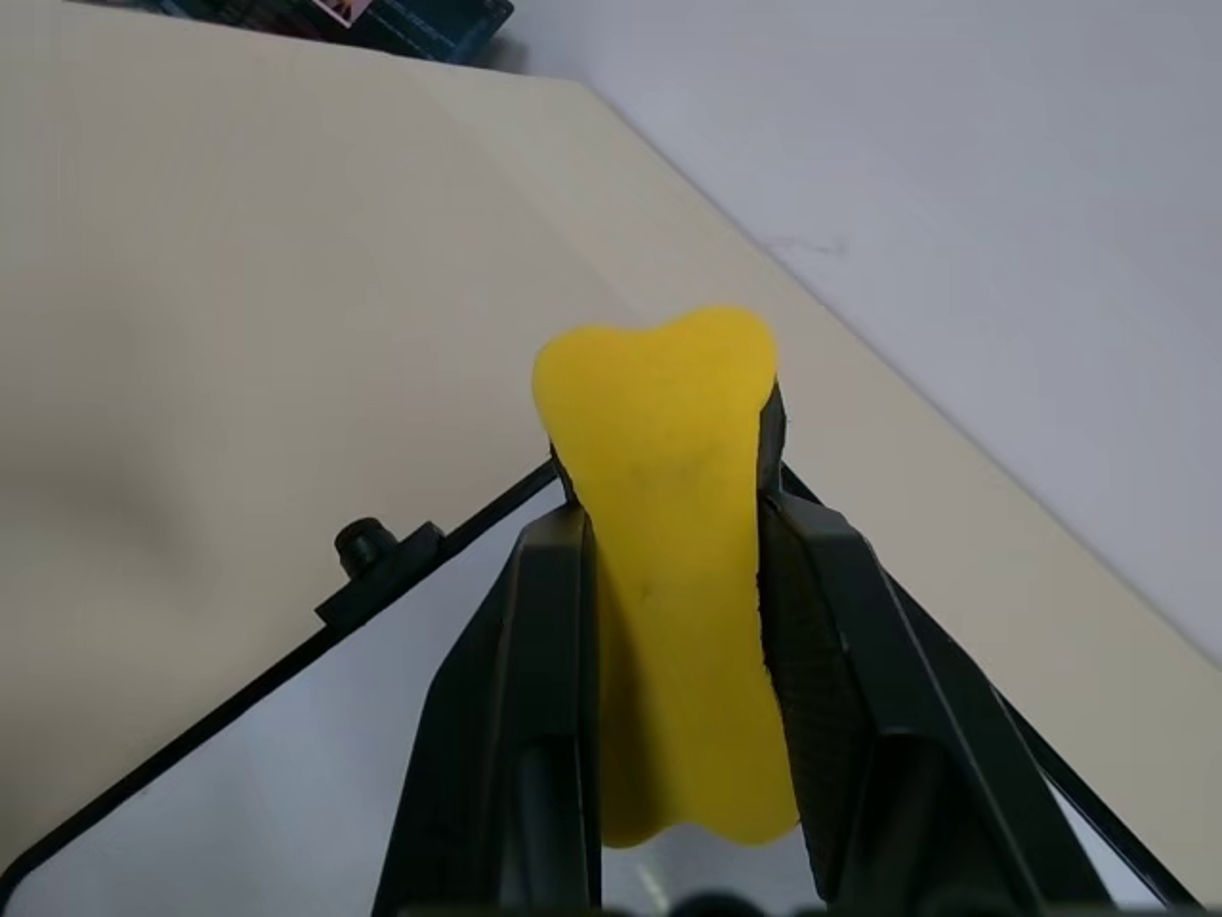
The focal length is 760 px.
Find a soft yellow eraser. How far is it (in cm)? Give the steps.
Pixel: (671, 591)
Edge pixels: (652, 330), (676, 822)
Span in the image = √((676 − 652)² + (822 − 330)²) = 493 px
True span ≈ 5.9 cm
Distance = focal length × true span / span in the image = 760 × 5.9 / 493 = 9.1 cm
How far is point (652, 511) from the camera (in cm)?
8.8
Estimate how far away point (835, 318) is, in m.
0.596
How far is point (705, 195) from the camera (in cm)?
66.9
